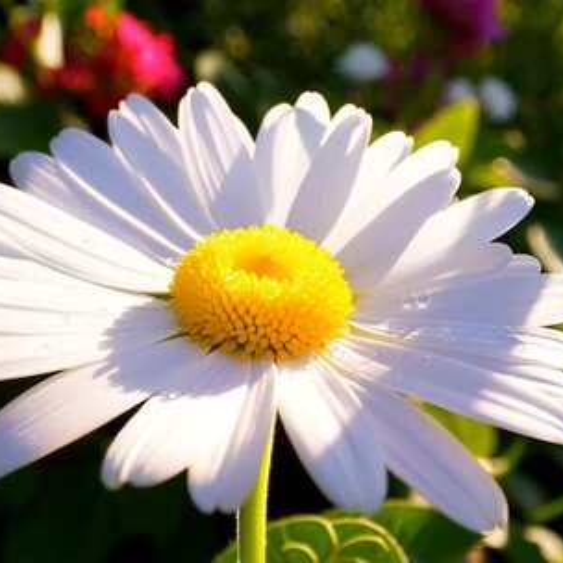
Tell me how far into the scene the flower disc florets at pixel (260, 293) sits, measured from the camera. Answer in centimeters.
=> 18.2 cm
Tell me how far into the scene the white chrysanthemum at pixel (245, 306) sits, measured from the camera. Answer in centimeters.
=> 18.0 cm
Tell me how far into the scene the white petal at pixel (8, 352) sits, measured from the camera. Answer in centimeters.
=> 16.2 cm
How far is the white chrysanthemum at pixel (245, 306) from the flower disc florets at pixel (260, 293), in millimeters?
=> 3 mm
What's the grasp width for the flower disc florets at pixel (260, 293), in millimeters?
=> 18 mm
